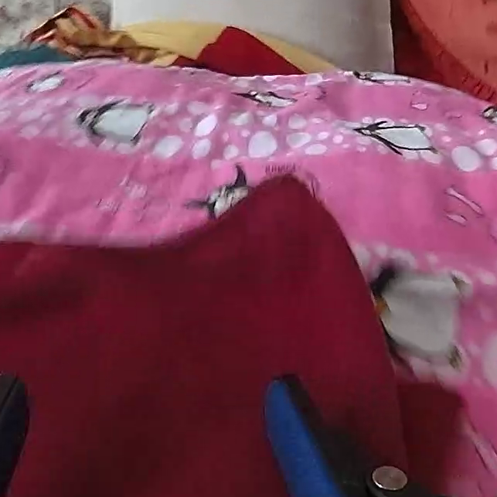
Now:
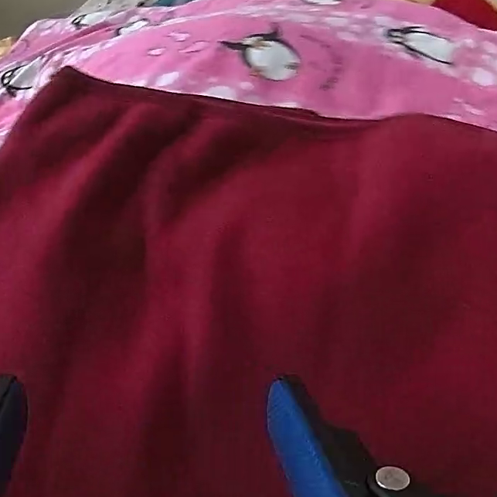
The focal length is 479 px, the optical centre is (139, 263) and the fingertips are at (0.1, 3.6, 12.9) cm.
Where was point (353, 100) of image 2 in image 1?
[4, 206]
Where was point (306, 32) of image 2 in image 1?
out of view
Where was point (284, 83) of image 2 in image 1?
out of view
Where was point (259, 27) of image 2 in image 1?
out of view
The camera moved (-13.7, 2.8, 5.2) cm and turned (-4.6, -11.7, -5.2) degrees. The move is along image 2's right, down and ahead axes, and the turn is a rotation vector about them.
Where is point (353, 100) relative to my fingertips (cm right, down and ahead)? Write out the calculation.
In image 1: (4, 206)
Lens distortion: too large to triangulate
Depth by eye ≈ 23.4 cm
Right of the camera ≈ 11.8 cm
Down from the camera ≈ -9.0 cm
Offset = (right, down, depth) - fingertips = (11.8, -9.0, 23.4) - (0.1, 3.6, 12.9) = (11.7, -12.6, 10.5) cm
Between the fingers? no
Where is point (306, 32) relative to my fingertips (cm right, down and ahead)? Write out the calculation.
In image 1: out of view, so can't triangulate
Depth by eye ≈ 26.8 cm
Right of the camera ≈ 10.7 cm
Down from the camera ≈ -14.9 cm
Offset = (right, down, depth) - fingertips = (10.7, -14.9, 26.8) - (0.1, 3.6, 12.9) = (10.6, -18.5, 13.9) cm
Between the fingers? no
